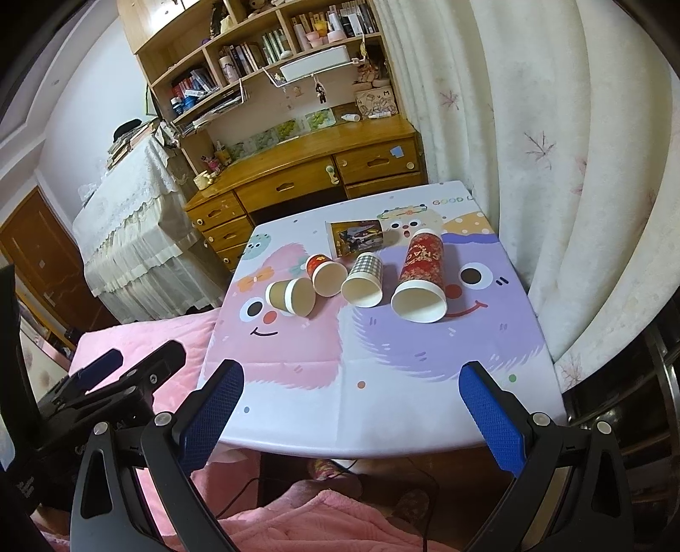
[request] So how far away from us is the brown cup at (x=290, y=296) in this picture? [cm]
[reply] 52.7 cm
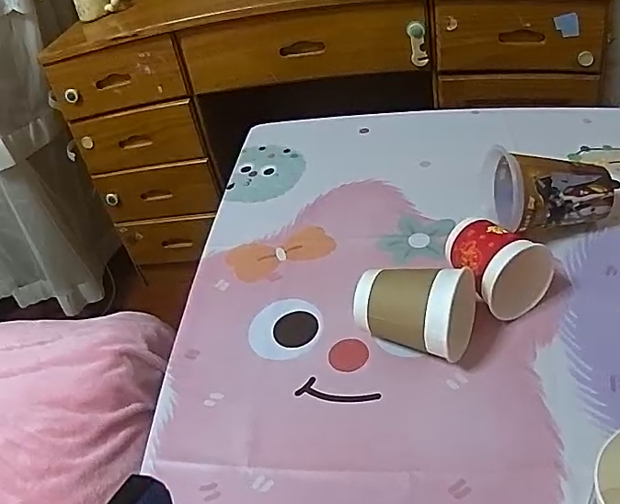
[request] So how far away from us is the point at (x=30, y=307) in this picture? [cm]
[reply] 179.1 cm
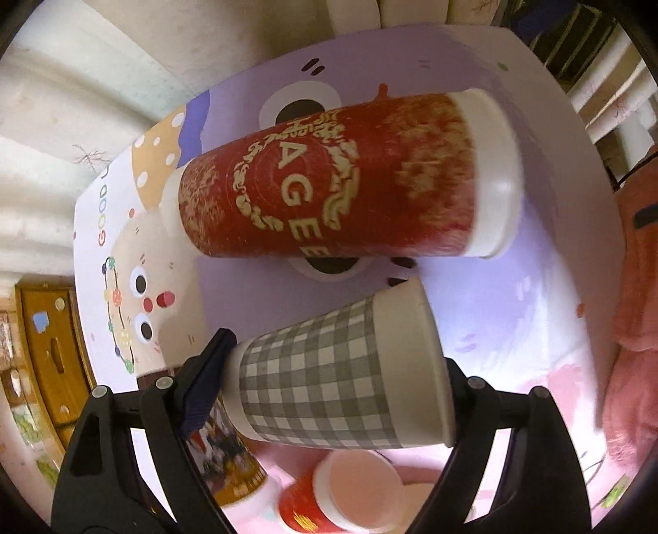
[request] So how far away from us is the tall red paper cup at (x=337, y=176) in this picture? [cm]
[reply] 8.7 cm
